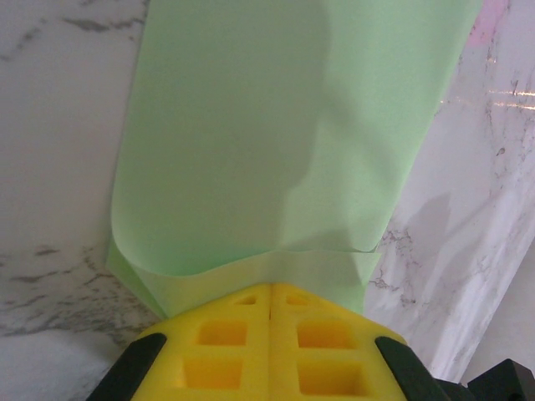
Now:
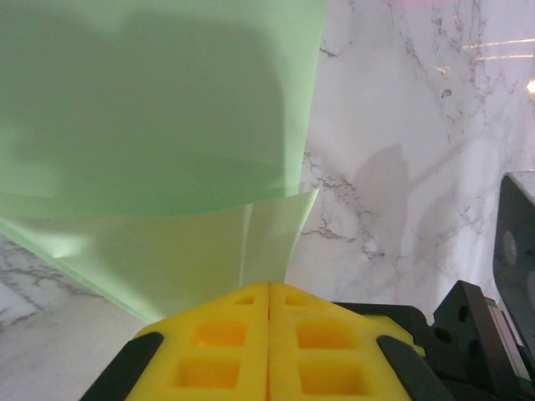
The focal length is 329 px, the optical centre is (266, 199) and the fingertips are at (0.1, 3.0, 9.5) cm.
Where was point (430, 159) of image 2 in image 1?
[471, 212]
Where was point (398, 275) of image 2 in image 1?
[419, 320]
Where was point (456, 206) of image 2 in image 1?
[476, 256]
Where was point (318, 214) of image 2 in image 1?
[379, 266]
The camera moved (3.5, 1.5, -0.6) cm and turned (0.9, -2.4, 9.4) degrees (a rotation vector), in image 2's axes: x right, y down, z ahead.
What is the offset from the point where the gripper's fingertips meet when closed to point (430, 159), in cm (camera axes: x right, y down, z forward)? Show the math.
Match in image 1: (471, 212)
Lens distortion: small
Corrected for the turn = (471, 212) rotated by (-0.9, 2.4, -9.4) degrees = (490, 182)
Disparity in x = 490 - 430 = 60 px
Pixels from centre = 490 - 266 = 224 px
Depth = (focal length * move right - pixels from centre * move ahead) / disparity = (329 * 3.5 - 224 * (-0.6)) / 60 = (1151.5 - (-134.4)) / 60 = 1285.9 / 60 = 21.4 cm
Right of the camera = (x - centre x) * depth / focal length = (430 - 266) * 21.4 / 329 = 10.7 cm
Down from the camera = (y - centre y) * depth / focal length = (159 - 199) * 21.4 / 329 = -2.6 cm
Offset = (right, down, depth) - fingertips = (10.7, -2.6, 21.4) - (0.1, 3.0, 9.5) = (10.6, -5.6, 11.9) cm
Would the fingertips close on that exact spot? no
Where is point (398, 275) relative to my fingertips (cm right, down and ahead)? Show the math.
Match in image 1: (419, 320)
Lens distortion: small
Corrected for the turn = (419, 320) rotated by (-0.9, 2.4, -9.4) degrees = (456, 300)
Disparity in x = 456 - 398 = 58 px
Pixels from centre = 456 - 266 = 190 px
Depth = (focal length * move right - pixels from centre * move ahead) / disparity = (329 * 3.5 - 190 * (-0.6)) / 58 = (1151.5 - (-114)) / 58 = 1265.5 / 58 = 21.8 cm
Right of the camera = (x - centre x) * depth / focal length = (398 - 266) * 21.8 / 329 = 8.7 cm
Down from the camera = (y - centre y) * depth / focal length = (275 - 199) * 21.8 / 329 = 5.0 cm
Offset = (right, down, depth) - fingertips = (8.7, 5.0, 21.8) - (0.1, 3.0, 9.5) = (8.6, 2.0, 12.3) cm
Would the fingertips close on that exact spot? no
